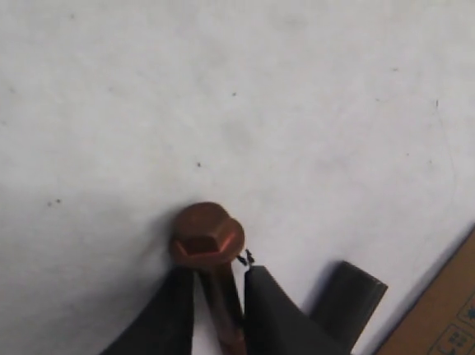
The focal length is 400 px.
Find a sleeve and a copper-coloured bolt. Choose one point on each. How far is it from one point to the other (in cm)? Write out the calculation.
Sleeve: pixel (351, 300), depth ≈ 14.7 cm
Copper-coloured bolt: pixel (210, 238), depth ≈ 10.0 cm
Offset across the image ≈ 5.8 cm
Depth offset = 14.7 - 10.0 = 4.7 cm
Total distance = sqrt(offset across the image^2 + depth offset^2) = sqrt(5.8^2 + 4.7^2) = 7.5 cm
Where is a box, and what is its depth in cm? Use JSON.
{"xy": [442, 346], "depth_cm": 17.8}
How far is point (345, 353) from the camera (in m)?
0.08
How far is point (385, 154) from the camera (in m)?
0.16
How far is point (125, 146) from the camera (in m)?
0.10
